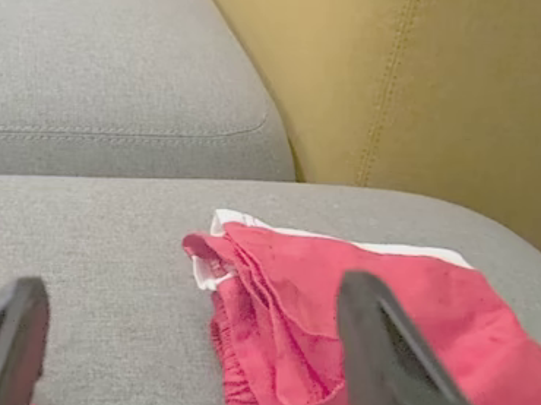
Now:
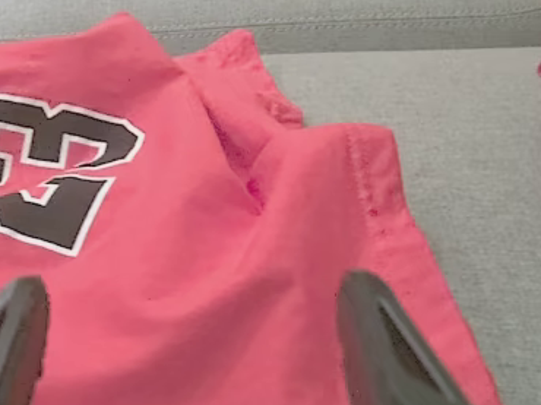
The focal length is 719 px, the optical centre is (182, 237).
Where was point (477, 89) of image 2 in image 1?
[150, 239]
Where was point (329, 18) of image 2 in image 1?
[45, 129]
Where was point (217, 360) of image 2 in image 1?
out of view
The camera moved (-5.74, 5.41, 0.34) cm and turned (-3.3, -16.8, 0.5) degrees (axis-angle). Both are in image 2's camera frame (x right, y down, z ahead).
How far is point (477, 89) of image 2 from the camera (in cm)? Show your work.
Same point in image 1: (150, 239)
Lens distortion: small
Without the rotation = (150, 239) rotated by (3.3, 16.8, -0.5) degrees = (365, 196)
Parallax in x = 365 − 477 = -112 px
Pixels from centre = 365 − 182 = 183 px
Depth = (focal length × move right − pixels from centre × move ahead) ÷ parallax = (719 × (-5.74) − 183 × 0.34) ÷ (-112) = (-4127.06 − 62.22) ÷ (-112) = -4189.28 ÷ (-112) = 37.4 cm
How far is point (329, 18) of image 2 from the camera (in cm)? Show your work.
Same point in image 1: (45, 129)
Lens distortion: small
Without the rotation = (45, 129) rotated by (3.3, 16.8, -0.5) degrees = (256, 88)
Parallax in x = 256 − 329 = -73 px
Pixels from centre = 256 − 182 = 74 px
Depth = (focal length × move right − pixels from centre × move ahead) ÷ parallax = (719 × (-5.74) − 74 × 0.34) ÷ (-73) = (-4127.06 − 25.16) ÷ (-73) = -4152.22 ÷ (-73) = 56.9 cm
